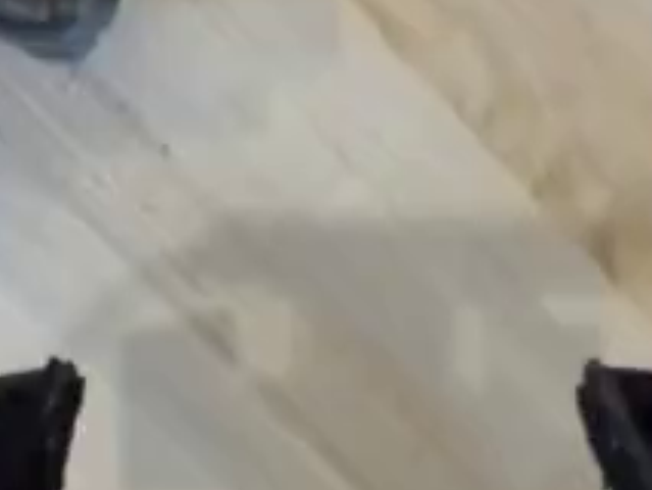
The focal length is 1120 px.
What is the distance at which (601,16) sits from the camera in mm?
464

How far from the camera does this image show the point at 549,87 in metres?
0.46

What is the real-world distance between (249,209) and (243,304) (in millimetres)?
38

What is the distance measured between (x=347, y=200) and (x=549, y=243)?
0.09 meters

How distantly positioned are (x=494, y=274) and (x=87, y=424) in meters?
0.18

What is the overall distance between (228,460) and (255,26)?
17.5 cm

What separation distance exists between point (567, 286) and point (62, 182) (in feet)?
0.69

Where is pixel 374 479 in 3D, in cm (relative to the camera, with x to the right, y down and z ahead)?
(2.0, 9.8, 46.2)

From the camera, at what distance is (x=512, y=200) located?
0.46m

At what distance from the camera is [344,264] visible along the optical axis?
456 millimetres

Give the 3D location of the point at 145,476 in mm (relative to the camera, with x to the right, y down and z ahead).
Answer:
(-74, 94, 451)

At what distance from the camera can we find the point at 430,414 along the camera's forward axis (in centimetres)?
46.3

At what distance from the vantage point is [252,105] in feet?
1.48

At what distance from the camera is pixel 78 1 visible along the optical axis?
0.41 meters

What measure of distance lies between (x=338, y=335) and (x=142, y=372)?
8.1 centimetres

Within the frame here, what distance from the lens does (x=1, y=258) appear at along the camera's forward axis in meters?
0.44

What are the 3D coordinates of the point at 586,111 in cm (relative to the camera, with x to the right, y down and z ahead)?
(10.7, -5.4, 46.5)

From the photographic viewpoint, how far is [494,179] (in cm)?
46.2
